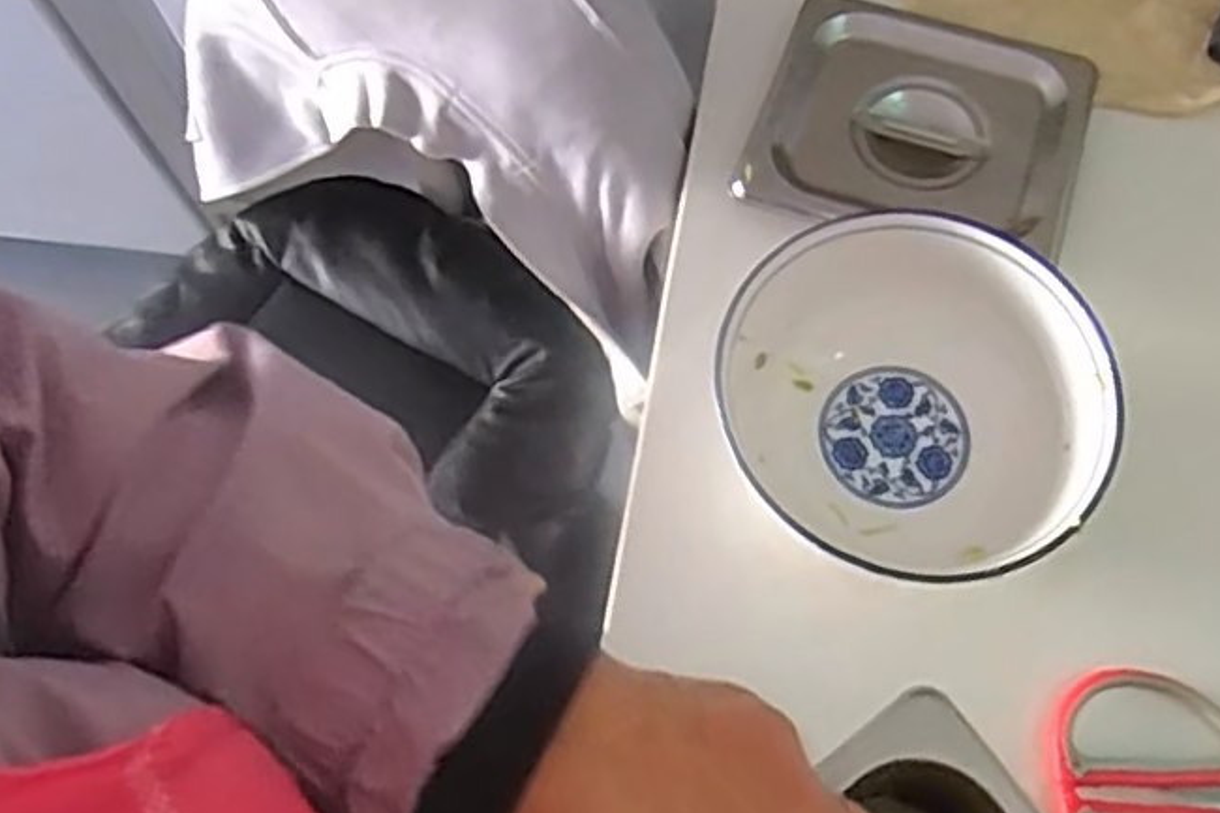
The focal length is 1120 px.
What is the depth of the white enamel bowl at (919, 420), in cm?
51.6
